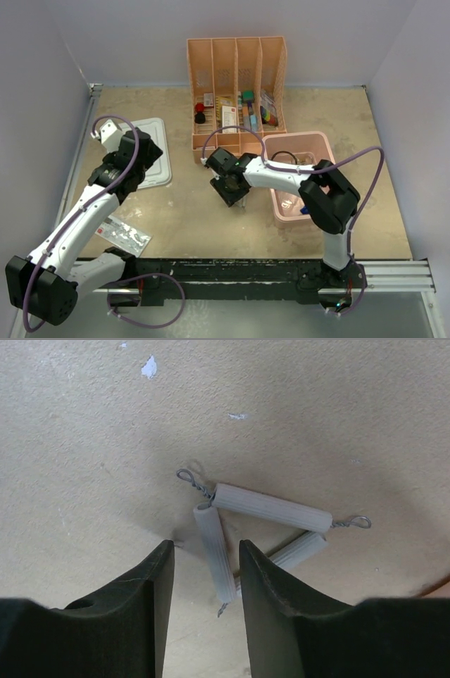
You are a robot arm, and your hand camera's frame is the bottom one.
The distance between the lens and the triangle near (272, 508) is 13.9 centimeters.
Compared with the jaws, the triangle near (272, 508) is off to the right.
